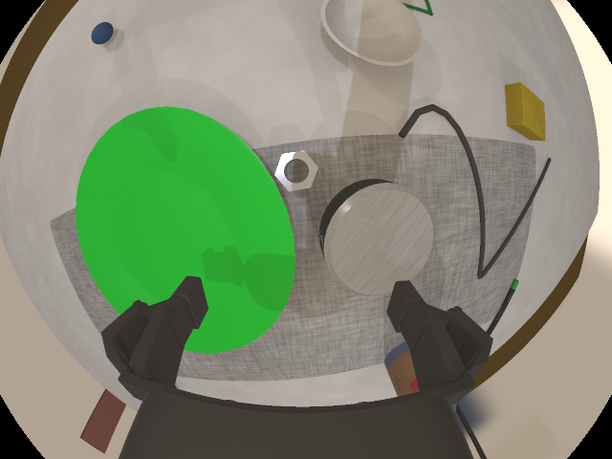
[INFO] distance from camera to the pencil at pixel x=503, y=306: 0.220 m
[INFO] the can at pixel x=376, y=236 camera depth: 0.135 m
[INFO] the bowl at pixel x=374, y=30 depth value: 0.114 m
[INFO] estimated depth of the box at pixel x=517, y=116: 0.124 m
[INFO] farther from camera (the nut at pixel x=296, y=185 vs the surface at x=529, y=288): The surface at x=529, y=288
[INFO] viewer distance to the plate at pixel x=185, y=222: 0.155 m
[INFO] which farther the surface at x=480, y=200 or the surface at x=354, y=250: The surface at x=480, y=200
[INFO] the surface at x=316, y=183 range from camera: 0.156 m
